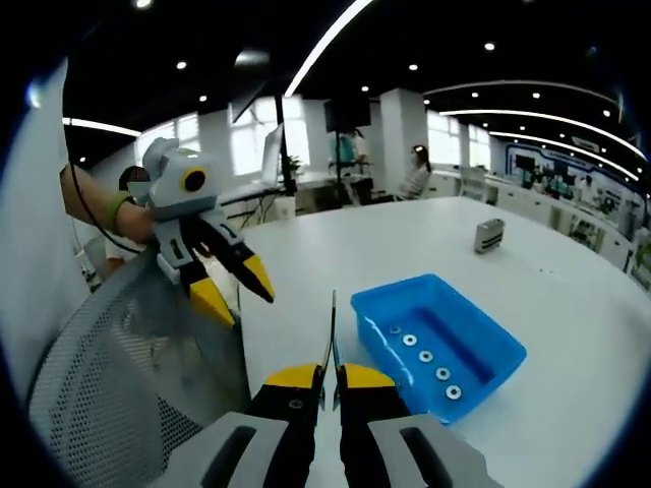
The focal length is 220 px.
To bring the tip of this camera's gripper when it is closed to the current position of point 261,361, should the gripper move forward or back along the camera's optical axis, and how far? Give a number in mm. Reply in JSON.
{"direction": "forward", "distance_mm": 94}

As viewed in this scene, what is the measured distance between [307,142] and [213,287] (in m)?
4.596

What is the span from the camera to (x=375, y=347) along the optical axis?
0.639 ft

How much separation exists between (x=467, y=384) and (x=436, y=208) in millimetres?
773

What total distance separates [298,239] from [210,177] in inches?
15.03

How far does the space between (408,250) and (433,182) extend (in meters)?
3.323

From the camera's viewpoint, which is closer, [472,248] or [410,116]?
[472,248]

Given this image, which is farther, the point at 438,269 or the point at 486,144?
the point at 486,144

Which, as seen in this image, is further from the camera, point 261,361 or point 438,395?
point 261,361

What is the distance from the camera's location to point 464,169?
95.05 inches

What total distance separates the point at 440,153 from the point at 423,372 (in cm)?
590.1

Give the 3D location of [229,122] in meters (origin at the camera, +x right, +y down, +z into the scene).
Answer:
(-1.951, -2.740, 3.274)

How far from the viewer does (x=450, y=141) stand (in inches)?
174.27

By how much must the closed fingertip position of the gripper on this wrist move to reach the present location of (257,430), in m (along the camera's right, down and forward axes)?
(-0.024, -0.012, -0.080)

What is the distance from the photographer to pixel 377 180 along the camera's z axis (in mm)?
4604

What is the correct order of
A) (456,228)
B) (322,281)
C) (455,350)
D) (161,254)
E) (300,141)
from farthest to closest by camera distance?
1. (300,141)
2. (456,228)
3. (322,281)
4. (455,350)
5. (161,254)

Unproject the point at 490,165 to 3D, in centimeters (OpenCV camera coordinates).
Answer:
(516.5, -304.9, 487.3)

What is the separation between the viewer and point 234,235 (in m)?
0.211

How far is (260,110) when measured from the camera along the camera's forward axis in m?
3.391

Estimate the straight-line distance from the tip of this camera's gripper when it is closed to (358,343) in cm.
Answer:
12.2

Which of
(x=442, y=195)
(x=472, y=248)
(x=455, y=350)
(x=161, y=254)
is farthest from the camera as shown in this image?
(x=442, y=195)

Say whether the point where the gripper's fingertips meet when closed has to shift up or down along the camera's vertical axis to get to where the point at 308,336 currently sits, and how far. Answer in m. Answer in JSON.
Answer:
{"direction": "down", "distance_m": 0.031}

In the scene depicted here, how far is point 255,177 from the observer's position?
12.814ft

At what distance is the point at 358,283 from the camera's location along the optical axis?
35.3 centimetres

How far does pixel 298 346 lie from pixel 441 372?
165mm

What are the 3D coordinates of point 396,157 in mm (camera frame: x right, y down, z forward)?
(1345, -2058, 3752)

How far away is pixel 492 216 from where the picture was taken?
68.4 centimetres
